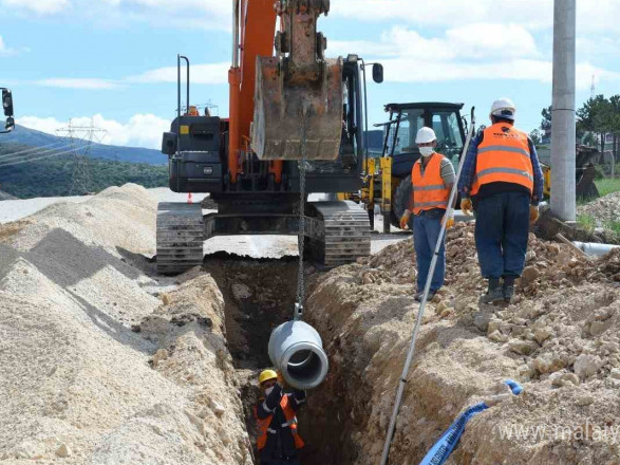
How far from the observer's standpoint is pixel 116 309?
27.8 feet

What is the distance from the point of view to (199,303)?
355 inches

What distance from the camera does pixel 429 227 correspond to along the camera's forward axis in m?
8.28

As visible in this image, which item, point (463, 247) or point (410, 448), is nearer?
point (410, 448)

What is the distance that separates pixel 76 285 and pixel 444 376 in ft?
14.0

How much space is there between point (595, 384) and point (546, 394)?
0.32 m

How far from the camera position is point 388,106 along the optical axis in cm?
1804

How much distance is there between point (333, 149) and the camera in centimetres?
862

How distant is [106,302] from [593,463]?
5.60m

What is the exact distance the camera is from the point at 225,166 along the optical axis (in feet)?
37.8

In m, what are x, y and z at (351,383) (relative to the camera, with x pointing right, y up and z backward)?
(0.36, -1.32, -7.97)

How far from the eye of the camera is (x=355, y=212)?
11801 millimetres

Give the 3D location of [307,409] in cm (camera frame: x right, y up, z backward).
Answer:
(-2, -174, -898)

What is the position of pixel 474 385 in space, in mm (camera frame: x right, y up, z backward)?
(993, -920, -5490)

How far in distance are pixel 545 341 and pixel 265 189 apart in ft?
20.3

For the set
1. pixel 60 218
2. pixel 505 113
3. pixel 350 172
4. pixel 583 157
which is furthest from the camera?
pixel 583 157

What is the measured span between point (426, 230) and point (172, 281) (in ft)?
12.1

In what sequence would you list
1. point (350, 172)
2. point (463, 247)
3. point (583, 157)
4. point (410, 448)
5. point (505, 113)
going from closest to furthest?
1. point (410, 448)
2. point (505, 113)
3. point (463, 247)
4. point (350, 172)
5. point (583, 157)

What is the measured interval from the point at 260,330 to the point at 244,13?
3.68 meters

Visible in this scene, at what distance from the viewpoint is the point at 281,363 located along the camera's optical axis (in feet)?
24.0

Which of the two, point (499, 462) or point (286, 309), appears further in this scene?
point (286, 309)

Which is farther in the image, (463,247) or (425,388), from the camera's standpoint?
(463,247)

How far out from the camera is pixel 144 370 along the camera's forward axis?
633cm
